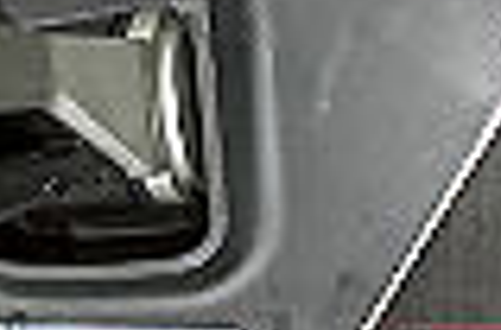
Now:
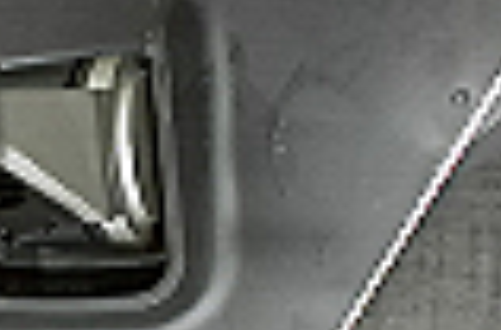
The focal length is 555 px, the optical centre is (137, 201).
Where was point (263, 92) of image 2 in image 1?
[305, 45]
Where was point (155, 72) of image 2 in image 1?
[193, 28]
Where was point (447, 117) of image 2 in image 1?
[498, 65]
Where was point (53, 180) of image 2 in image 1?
[103, 129]
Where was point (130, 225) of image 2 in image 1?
[174, 183]
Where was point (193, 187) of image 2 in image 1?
[233, 146]
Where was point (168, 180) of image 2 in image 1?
[210, 140]
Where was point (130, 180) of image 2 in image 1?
[174, 135]
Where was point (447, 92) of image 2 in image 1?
[498, 37]
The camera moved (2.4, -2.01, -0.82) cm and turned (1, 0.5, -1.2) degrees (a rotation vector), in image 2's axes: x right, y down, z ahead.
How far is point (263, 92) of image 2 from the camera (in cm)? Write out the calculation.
Same point in image 1: (305, 45)
Lens distortion: small
Without the rotation = (305, 45) rotated by (-1, -0.5, 1.2) degrees = (302, 59)
Parallax in x = 302 - 263 = 39 px
Pixels from centre = 302 - 137 = 165 px
Depth = (focal length * move right - pixels from centre * move ahead) / parallax = (555 * 2.4 - 165 * (-0.82)) / 39 = (1332 - (-135.3)) / 39 = 1467.3 / 39 = 37.6 cm
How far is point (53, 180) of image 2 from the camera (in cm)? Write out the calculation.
Same point in image 1: (103, 129)
Lens distortion: small
Without the rotation = (103, 129) rotated by (-1, -0.5, 1.2) degrees = (100, 138)
Parallax in x = 100 - 53 = 47 px
Pixels from centre = 100 - 137 = -37 px
Depth = (focal length * move right - pixels from centre * move ahead) / parallax = (555 * 2.4 - (-37) * (-0.82)) / 47 = (1332 - 30.34) / 47 = 1301.66 / 47 = 27.7 cm
